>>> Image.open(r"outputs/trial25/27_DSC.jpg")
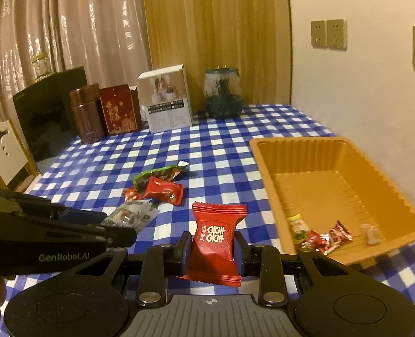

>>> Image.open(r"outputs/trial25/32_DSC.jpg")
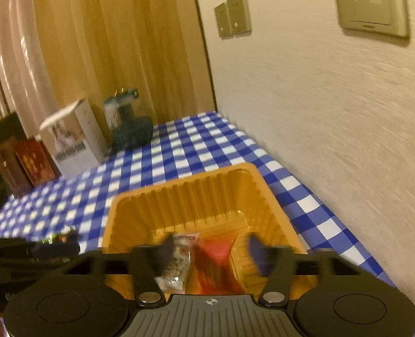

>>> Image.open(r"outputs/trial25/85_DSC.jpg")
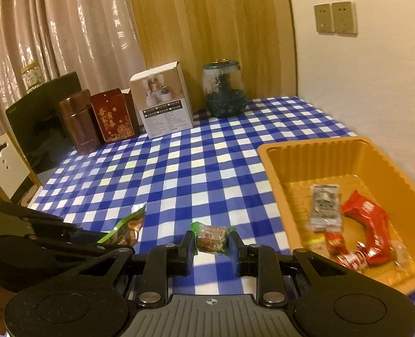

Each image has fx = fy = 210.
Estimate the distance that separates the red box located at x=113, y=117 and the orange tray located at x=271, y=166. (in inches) 19.4
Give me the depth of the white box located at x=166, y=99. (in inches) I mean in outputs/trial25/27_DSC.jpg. 23.0
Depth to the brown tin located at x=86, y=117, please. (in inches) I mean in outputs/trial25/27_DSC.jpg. 23.3
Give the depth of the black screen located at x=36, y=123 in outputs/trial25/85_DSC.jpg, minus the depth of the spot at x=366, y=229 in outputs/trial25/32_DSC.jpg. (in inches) 18.7
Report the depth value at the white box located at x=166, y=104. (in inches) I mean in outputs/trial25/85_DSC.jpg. 21.2
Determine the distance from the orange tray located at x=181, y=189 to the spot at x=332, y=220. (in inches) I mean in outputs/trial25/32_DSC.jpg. 8.7
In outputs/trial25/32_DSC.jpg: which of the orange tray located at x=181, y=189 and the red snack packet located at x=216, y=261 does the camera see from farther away orange tray
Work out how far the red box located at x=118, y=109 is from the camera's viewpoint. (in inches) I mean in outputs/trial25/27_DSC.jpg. 24.1
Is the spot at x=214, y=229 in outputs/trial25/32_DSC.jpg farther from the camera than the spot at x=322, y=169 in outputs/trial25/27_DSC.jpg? No
